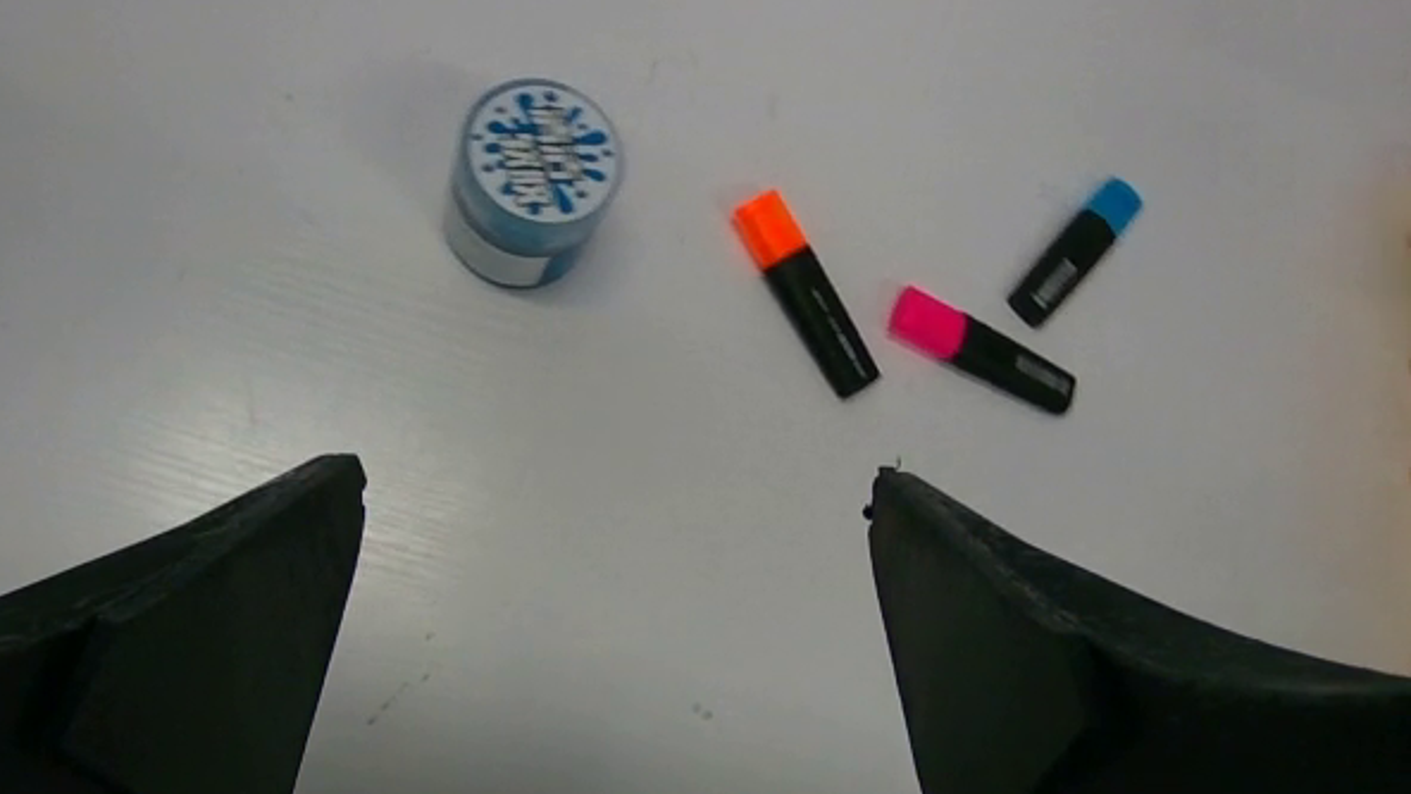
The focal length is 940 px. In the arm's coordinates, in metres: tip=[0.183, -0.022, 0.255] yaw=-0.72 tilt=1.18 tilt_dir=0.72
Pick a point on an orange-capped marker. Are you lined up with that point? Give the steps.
Orange-capped marker: at (768, 227)
Spot straight below the gripper: (452, 582)
Gap right in the image ≈ 0.133 m
Gap up in the image ≈ 0.164 m
Image right, in the arm's axes = (cos(yaw), sin(yaw)) = (cos(-0.72), sin(-0.72)) = (0.752, -0.659)
Image up, in the arm's axes = (-sin(yaw), cos(yaw)) = (0.659, 0.752)
Move = gap right * image right + gap up * image up = 0.133 * (0.752, -0.659) + 0.164 * (0.659, 0.752) = (0.208, 0.036) m
Target = tip + move = (0.183, -0.022) + (0.208, 0.036) = (0.391, 0.014) m
Distance to move = sqrt(0.208^2 + 0.036^2) = 0.211 m
Lined up (within 0.02 m)? 0.211 >= 0.02, so no
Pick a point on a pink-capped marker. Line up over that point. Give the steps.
Pink-capped marker: at (925, 323)
Spot straight below the gripper: (452, 582)
Gap right in the image ≈ 0.214 m
Gap up in the image ≈ 0.126 m
Image right, in the arm's axes = (cos(yaw), sin(yaw)) = (cos(-0.72), sin(-0.72)) = (0.752, -0.659)
Image up, in the arm's axes = (-sin(yaw), cos(yaw)) = (0.659, 0.752)
Move = gap right * image right + gap up * image up = 0.214 * (0.752, -0.659) + 0.126 * (0.659, 0.752) = (0.244, -0.046) m
Target = tip + move = (0.183, -0.022) + (0.244, -0.046) = (0.427, -0.068) m
Distance to move = sqrt(0.244^2 + (-0.046)^2) = 0.248 m
Lined up before moving (within 0.02 m)? 0.248 >= 0.02, so no
